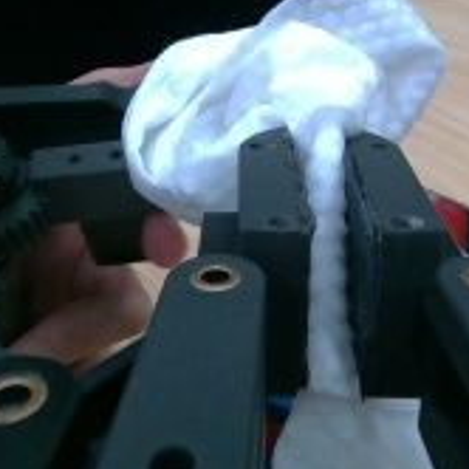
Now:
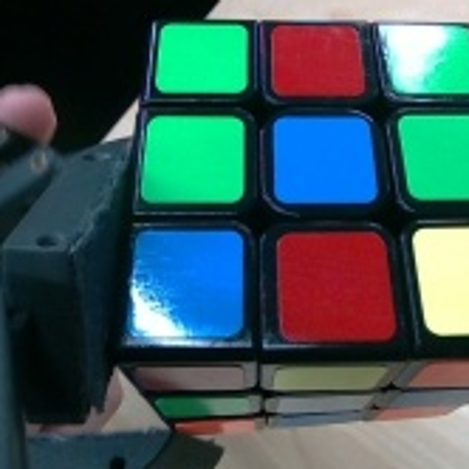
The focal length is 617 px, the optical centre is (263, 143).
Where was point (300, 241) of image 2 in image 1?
out of view
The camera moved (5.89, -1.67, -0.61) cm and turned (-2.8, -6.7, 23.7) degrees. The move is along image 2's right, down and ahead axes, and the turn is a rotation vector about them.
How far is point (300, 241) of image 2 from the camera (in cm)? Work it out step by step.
Same point in image 1: out of view, so can't triangulate
Estimated depth ~ 8.4 cm
